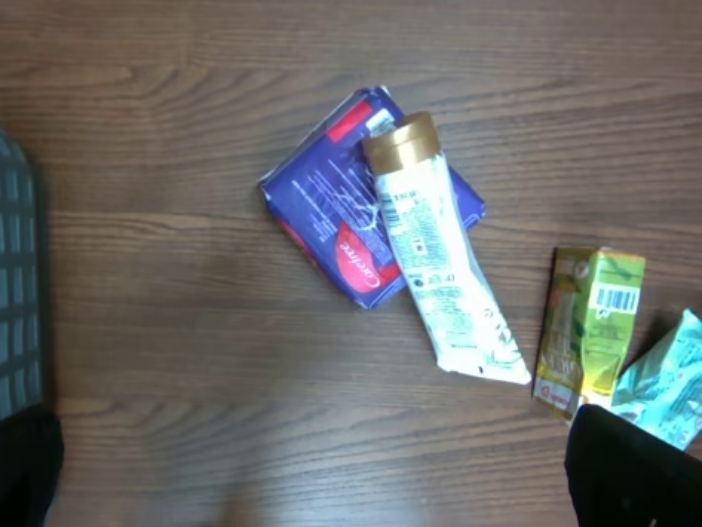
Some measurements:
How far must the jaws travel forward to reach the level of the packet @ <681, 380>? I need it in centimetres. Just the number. 23.2
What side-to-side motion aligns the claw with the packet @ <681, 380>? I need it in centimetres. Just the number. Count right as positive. 30.2
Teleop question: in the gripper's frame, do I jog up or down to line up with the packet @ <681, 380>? down
